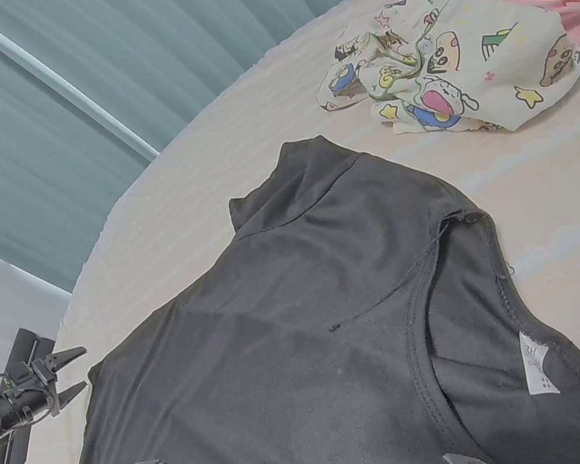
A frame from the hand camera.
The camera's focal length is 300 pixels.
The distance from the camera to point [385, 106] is 292 mm.
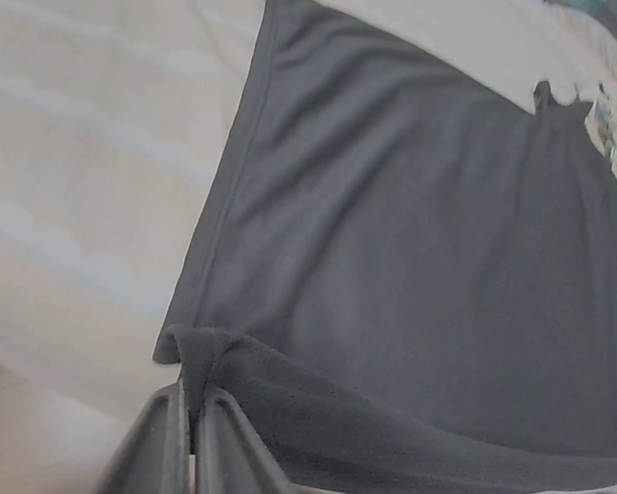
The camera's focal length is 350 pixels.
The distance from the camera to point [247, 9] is 271 mm.
